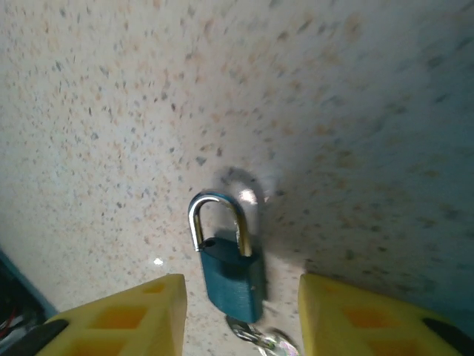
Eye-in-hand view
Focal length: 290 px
Question: What is the current distance between the fingertips and the small metallic key @ column 261, row 343 in cm? Digits only.
Answer: 4.0

Question: Need the left-right offset of the padlock @ column 231, row 280 wrt the fingertips. [cm]
Answer: 0.4 left

Question: Distance from the jaw tips to the padlock @ column 231, row 280 along the approach axis in cm? Digits only.
Answer: 0.5

